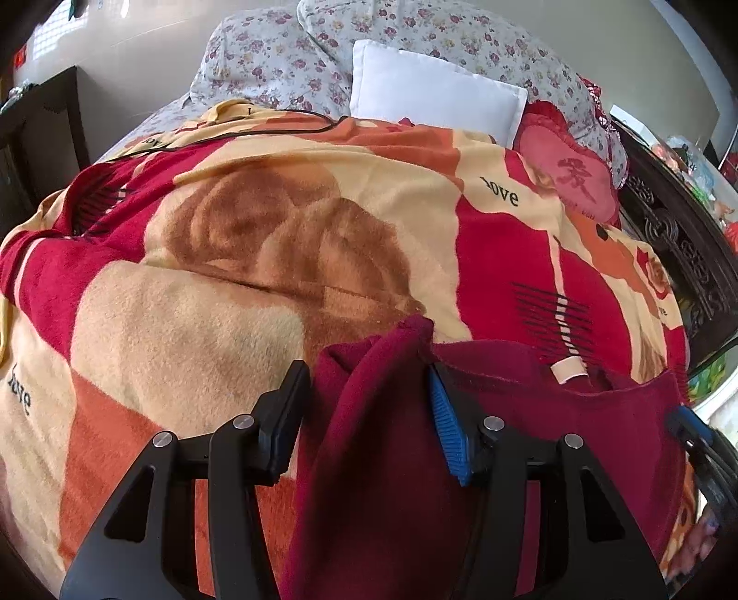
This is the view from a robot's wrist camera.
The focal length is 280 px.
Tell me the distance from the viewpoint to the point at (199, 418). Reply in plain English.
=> About 10.5 cm.
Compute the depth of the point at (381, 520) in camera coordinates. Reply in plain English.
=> I'd estimate 8.5 cm.
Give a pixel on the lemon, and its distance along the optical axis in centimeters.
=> I don't see the lemon anywhere in the frame.
